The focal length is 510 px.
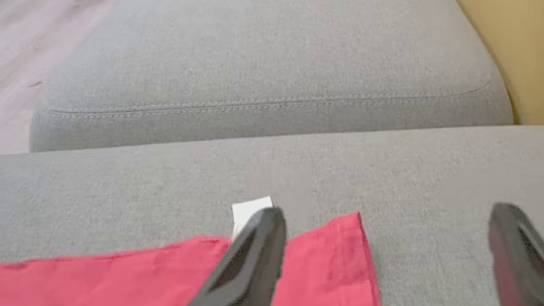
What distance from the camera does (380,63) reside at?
0.572m

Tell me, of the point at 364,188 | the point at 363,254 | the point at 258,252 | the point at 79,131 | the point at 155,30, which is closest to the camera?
the point at 258,252

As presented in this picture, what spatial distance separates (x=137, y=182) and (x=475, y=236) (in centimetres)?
23.9

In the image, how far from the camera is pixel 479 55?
0.591 metres

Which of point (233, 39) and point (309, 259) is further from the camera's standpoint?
point (233, 39)

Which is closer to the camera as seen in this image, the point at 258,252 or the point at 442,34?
the point at 258,252

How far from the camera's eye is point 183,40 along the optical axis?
650 millimetres

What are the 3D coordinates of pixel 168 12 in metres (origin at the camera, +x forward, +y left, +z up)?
(0.726, 0.133, 0.186)

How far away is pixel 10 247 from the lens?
0.334 metres

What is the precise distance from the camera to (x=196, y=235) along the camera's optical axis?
319 millimetres

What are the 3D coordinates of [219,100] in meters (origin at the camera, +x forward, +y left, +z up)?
(0.571, 0.054, 0.056)

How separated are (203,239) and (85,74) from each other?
1.299 ft

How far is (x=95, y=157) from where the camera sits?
0.433 meters

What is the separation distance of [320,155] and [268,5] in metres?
0.372

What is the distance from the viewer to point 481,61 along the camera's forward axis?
584 millimetres

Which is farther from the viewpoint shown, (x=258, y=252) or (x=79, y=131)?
(x=79, y=131)

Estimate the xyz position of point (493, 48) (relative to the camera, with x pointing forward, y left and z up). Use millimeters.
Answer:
(653, -299, 144)

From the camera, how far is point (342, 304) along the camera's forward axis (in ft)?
0.838

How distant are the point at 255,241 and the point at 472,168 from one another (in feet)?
0.988

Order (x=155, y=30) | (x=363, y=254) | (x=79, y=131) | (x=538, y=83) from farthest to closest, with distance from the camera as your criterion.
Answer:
(x=155, y=30) > (x=79, y=131) > (x=538, y=83) > (x=363, y=254)

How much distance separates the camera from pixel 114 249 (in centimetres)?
31.8

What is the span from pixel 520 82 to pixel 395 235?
0.373 m

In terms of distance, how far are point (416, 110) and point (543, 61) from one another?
0.154 meters
